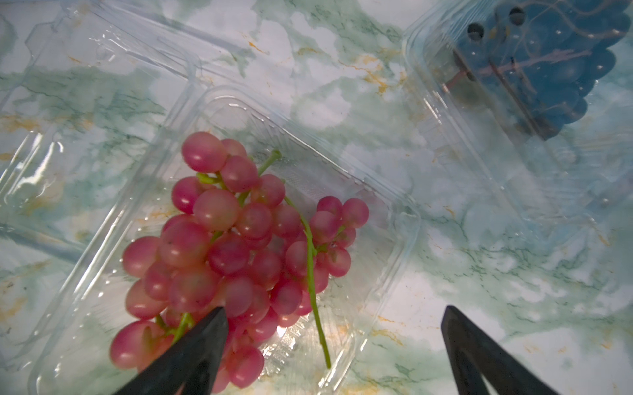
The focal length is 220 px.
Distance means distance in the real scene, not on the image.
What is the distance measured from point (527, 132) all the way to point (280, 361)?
0.844 ft

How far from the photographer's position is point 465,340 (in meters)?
0.07

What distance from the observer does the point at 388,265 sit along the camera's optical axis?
17.0cm

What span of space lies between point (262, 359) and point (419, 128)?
18.3cm

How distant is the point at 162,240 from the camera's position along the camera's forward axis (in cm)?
9.5

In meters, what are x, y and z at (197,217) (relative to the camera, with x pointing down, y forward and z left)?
(0.010, 0.100, 0.059)

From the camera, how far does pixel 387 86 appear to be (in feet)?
0.57

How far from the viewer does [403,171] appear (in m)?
0.17

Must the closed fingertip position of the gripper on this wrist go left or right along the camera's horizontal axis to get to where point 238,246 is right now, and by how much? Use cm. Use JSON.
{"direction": "left", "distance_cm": 4.3}

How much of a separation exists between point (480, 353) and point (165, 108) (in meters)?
0.22

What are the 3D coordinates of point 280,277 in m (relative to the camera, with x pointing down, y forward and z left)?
(0.044, 0.123, 0.027)

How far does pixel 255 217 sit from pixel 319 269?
50 millimetres

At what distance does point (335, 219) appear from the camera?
0.456ft

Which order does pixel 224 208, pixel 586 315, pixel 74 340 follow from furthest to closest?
pixel 586 315
pixel 74 340
pixel 224 208

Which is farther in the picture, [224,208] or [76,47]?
[76,47]

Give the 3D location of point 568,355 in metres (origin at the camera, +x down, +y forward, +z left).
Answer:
(0.124, 0.180, -0.195)

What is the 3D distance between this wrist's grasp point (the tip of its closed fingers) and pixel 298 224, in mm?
51

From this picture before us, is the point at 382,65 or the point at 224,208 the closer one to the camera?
the point at 224,208

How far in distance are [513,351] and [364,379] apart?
0.12m

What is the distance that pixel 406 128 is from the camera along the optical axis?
0.571 ft

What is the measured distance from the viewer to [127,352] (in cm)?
9.8

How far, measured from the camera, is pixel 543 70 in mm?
141

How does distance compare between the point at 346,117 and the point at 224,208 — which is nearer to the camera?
the point at 224,208

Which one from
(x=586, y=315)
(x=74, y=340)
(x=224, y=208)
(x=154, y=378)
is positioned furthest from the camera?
(x=586, y=315)

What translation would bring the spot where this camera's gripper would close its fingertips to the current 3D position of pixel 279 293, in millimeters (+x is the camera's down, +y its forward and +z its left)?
(1, 25, 28)

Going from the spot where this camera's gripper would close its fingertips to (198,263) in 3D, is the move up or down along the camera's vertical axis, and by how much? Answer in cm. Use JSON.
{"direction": "up", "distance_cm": 2.2}

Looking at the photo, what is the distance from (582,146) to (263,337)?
0.28 meters
